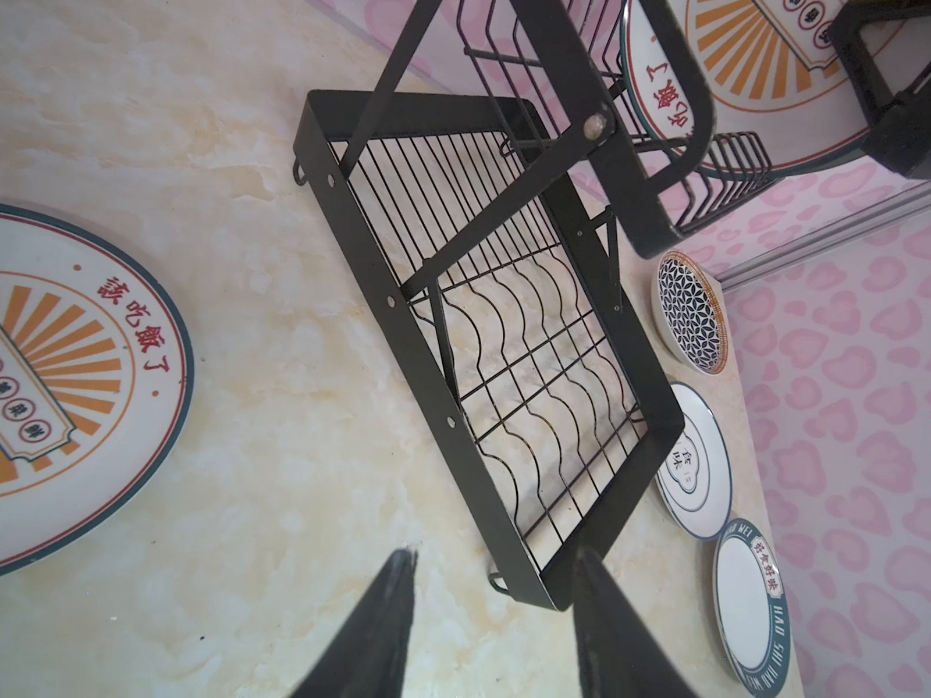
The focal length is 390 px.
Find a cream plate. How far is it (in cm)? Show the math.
Location: (693, 476)
Endpoints: (686, 531), (707, 405)
Apparent size = sqrt((707 - 686)^2 + (531 - 405)^2) = 128 px
Actual size ≈ 18.6 cm
Depth = focal length * actual size / apparent size = 390 * 18.6 / 128 = 56.7 cm
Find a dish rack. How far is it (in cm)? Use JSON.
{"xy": [468, 236], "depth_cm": 22.5}
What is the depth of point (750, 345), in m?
0.815
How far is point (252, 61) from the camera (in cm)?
34.0
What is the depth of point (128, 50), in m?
0.284
